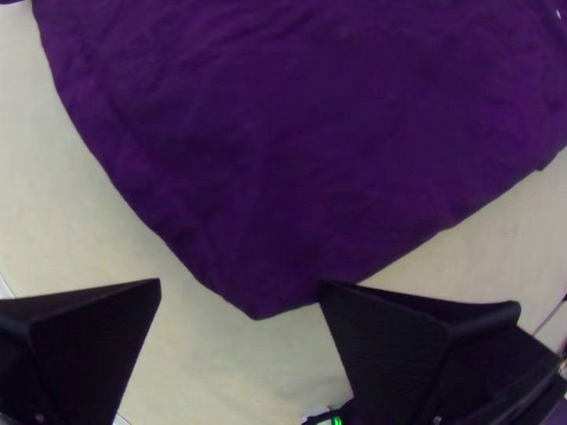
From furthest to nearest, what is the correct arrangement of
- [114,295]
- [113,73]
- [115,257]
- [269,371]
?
[269,371]
[115,257]
[113,73]
[114,295]

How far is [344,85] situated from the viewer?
0.119 m

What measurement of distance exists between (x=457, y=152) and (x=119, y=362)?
0.582ft

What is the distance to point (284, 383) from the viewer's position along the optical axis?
0.568 ft

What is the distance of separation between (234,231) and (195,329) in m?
0.080

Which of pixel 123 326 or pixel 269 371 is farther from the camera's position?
pixel 269 371

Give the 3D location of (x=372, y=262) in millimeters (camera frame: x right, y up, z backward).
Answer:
(45, -24, -130)

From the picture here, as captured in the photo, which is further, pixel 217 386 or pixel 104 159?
pixel 217 386

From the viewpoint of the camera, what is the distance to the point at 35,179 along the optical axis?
117 mm

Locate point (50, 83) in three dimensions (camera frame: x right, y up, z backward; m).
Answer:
(-0.132, 0.079, -0.101)

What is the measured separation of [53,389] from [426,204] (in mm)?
159

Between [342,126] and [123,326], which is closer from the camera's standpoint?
[123,326]

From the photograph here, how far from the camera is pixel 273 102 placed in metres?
0.117

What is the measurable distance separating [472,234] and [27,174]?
0.292m

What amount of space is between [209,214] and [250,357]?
0.106m

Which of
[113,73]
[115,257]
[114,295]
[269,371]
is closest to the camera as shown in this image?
[114,295]

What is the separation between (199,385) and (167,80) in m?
0.205

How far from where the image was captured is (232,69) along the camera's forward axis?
0.353 ft

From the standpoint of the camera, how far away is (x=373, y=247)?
0.422ft

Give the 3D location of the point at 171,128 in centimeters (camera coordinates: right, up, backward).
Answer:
(-5.0, 3.9, -11.3)

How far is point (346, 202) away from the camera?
12.2 cm

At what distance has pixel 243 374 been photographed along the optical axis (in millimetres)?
168

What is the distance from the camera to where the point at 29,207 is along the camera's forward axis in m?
0.121
